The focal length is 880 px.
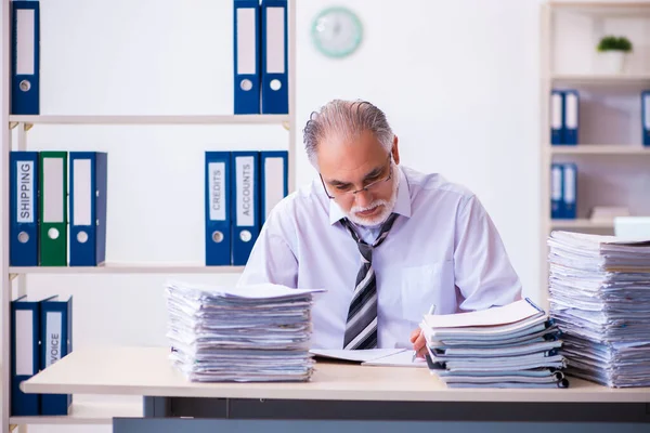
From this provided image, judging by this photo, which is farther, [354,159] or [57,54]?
[57,54]

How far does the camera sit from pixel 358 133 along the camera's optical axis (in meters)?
2.10

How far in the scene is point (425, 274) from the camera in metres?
2.32

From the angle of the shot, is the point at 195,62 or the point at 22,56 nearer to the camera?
the point at 22,56

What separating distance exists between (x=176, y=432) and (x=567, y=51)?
3.87 m

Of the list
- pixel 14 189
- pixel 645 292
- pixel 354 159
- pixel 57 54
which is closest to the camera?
pixel 645 292

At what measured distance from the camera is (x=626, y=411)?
1.66 m

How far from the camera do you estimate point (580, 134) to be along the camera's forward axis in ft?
16.0

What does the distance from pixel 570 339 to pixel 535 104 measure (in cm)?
331

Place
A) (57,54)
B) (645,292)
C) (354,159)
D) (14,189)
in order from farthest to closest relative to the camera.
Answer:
(57,54)
(14,189)
(354,159)
(645,292)

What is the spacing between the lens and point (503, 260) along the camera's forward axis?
228 centimetres

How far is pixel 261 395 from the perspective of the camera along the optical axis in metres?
1.53

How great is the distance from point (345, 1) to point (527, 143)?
1.26 m

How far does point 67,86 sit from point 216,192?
2003 mm

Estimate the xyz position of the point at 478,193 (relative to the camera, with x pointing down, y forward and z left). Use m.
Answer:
(-0.13, 4.82, -0.84)

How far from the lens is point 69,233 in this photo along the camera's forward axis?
288 cm

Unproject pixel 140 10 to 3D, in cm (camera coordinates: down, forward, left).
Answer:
(-107, 456, 96)

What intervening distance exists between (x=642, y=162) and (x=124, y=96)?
2.85 m

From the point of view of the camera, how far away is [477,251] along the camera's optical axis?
7.54 ft

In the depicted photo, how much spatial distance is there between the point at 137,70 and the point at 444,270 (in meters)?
2.74

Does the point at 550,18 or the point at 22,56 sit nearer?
the point at 22,56

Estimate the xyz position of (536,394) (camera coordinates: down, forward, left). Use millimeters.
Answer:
(310, 1524, -368)

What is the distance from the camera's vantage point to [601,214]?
4691mm
